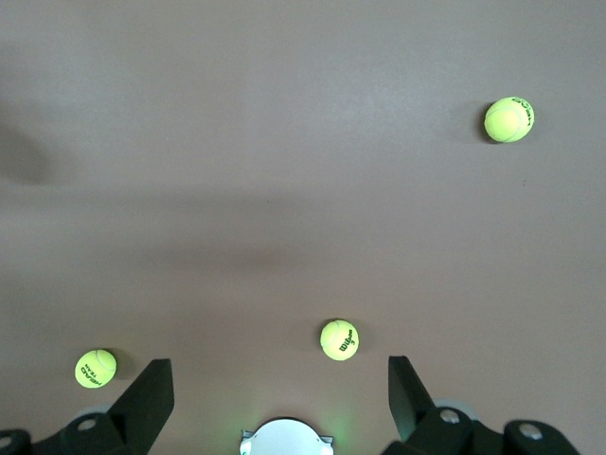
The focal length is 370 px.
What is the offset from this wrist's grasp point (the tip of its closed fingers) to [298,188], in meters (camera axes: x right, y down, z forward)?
(0.000, -0.129, 0.462)

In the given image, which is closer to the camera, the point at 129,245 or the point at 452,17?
the point at 452,17

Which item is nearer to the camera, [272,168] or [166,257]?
[272,168]

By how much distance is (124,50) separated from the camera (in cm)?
58.4

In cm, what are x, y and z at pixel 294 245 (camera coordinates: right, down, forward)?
(-2.0, 2.8, 65.0)

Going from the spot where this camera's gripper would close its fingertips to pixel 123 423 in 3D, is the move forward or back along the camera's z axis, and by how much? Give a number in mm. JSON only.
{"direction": "back", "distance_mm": 51}

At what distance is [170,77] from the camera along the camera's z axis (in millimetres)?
591

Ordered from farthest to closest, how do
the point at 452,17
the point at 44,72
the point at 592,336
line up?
1. the point at 592,336
2. the point at 44,72
3. the point at 452,17

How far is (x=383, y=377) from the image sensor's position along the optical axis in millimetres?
707

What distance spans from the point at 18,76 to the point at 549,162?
2.917 ft

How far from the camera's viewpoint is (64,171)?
2.074 feet

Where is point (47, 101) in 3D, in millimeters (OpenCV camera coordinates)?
(-430, -212, 606)

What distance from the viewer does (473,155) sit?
0.604 metres

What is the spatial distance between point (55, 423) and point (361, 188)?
790 mm

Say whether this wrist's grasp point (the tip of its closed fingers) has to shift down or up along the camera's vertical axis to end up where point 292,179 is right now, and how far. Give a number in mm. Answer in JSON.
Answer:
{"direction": "up", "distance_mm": 144}

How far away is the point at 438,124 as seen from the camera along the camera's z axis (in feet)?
1.949

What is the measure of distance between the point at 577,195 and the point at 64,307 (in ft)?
3.103

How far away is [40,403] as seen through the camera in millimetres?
747

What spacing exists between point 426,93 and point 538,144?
20.4 centimetres

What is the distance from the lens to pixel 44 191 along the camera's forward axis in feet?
2.106

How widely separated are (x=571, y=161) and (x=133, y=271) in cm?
78.5

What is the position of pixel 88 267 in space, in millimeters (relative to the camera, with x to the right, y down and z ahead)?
(-401, 72, 673)

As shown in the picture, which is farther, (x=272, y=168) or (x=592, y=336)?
(x=592, y=336)

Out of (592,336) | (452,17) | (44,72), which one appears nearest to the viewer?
(452,17)

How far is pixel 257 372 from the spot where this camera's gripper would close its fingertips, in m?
0.598

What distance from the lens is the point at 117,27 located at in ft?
1.891

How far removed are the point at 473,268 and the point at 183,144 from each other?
1.804 feet
